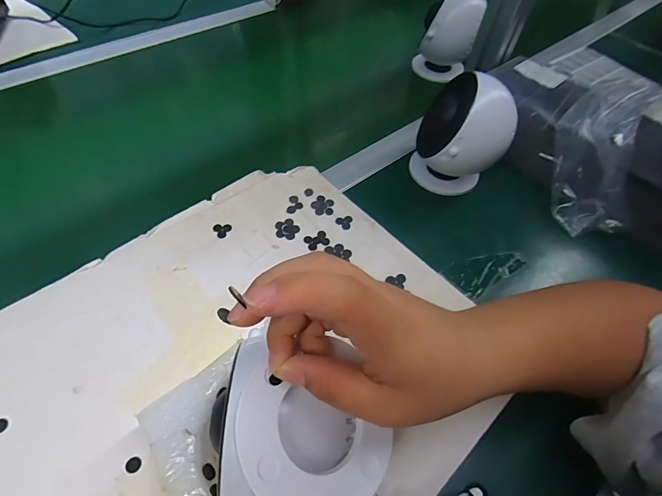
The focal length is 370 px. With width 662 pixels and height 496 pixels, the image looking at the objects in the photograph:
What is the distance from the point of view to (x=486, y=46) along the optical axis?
499 mm

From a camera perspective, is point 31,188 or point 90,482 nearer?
point 90,482

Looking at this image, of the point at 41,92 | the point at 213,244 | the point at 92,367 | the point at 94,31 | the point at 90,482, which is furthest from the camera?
the point at 41,92

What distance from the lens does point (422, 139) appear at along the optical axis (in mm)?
433

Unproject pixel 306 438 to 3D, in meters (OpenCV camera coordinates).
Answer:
(-0.013, 0.100, 0.195)

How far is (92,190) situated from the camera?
111.0 cm

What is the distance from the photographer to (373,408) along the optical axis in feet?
0.55

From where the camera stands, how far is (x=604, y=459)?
248mm

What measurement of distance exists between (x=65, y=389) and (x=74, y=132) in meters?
0.99

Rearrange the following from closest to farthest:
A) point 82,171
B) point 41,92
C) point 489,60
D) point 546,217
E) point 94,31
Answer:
point 546,217 < point 489,60 < point 94,31 < point 41,92 < point 82,171

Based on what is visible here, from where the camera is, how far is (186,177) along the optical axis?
1.24 meters

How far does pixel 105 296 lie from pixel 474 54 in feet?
1.77

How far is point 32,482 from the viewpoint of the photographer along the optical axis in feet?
0.86

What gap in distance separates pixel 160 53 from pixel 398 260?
3.426ft

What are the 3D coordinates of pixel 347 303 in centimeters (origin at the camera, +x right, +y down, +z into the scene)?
(0.6, 2.0, 13.3)

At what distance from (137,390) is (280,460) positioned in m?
0.18

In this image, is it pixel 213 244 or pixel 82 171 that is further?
pixel 82 171

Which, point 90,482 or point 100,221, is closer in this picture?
point 90,482

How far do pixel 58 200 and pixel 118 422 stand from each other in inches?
40.49

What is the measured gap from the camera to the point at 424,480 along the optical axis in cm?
27.7

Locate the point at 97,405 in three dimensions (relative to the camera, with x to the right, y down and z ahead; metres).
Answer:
(-0.183, 0.124, 0.292)

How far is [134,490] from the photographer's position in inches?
10.25

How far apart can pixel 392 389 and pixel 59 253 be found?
1267mm
